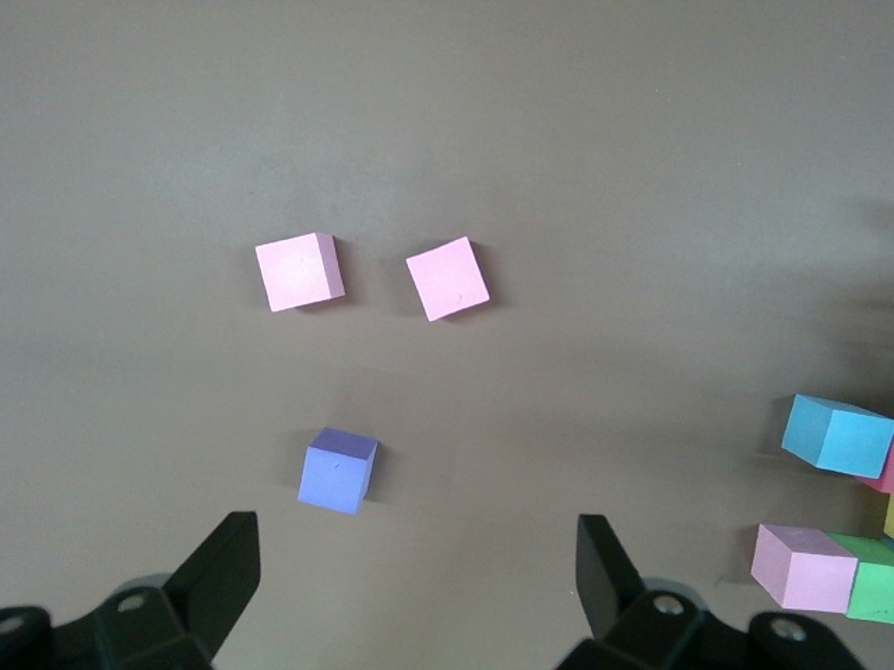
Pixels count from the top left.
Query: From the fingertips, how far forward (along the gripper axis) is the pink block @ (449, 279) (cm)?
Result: 34.6cm
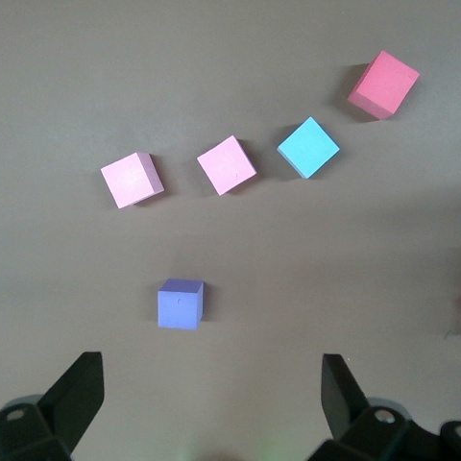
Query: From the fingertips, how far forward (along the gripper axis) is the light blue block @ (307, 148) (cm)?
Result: 35.8cm
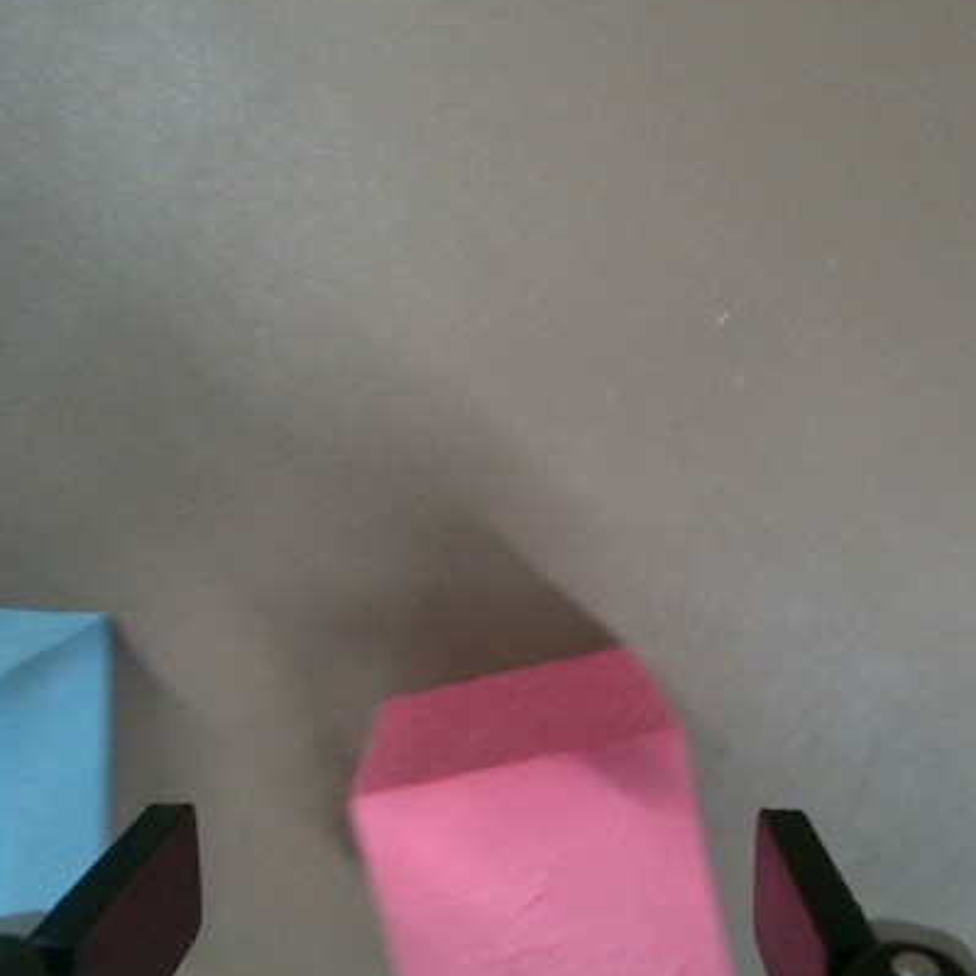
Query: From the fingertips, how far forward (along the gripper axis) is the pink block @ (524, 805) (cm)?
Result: 0.6cm
